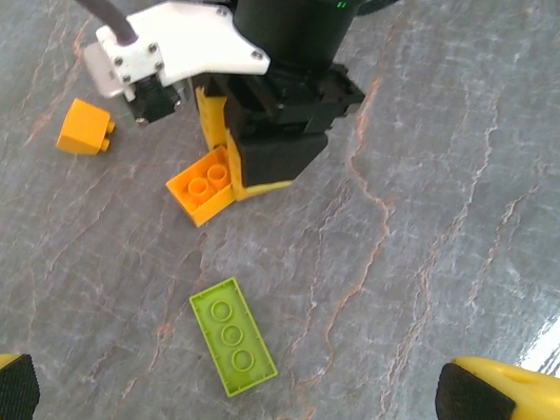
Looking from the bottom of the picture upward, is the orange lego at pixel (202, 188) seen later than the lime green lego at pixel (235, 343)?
yes

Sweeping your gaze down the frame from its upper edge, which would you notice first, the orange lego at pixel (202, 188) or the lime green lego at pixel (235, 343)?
the orange lego

